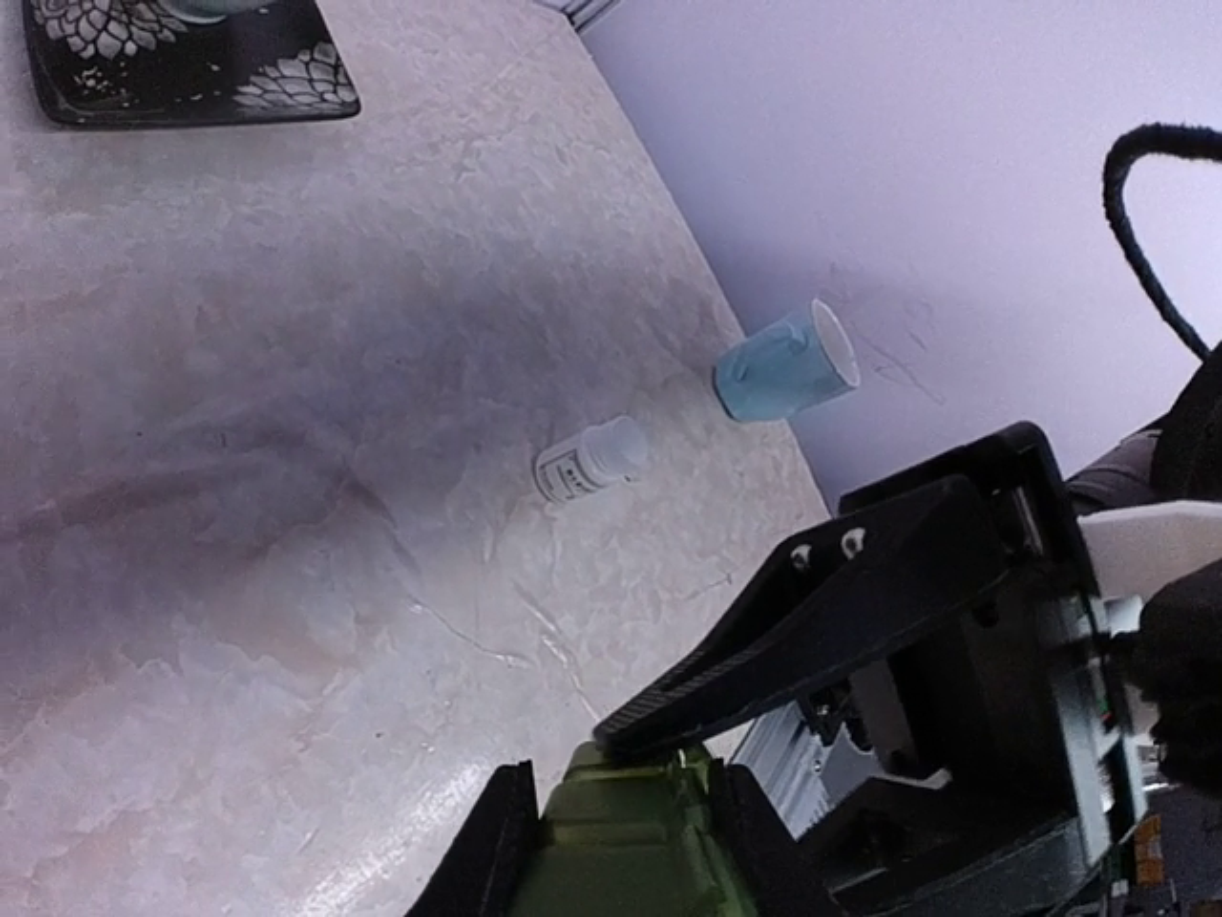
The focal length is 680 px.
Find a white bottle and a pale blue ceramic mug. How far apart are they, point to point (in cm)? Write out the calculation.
White bottle: pixel (608, 453), depth: about 35.3 cm
Pale blue ceramic mug: pixel (795, 363), depth: about 52.2 cm
Gap across the image: about 16.5 cm
Depth gap = 52.2 - 35.3 = 16.9 cm
Distance = sqrt(gap across the image^2 + depth gap^2) = sqrt(16.5^2 + 16.9^2) = 23.6 cm
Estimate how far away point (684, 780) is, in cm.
8.9
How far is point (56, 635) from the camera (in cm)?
17.0
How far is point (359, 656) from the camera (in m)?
0.261
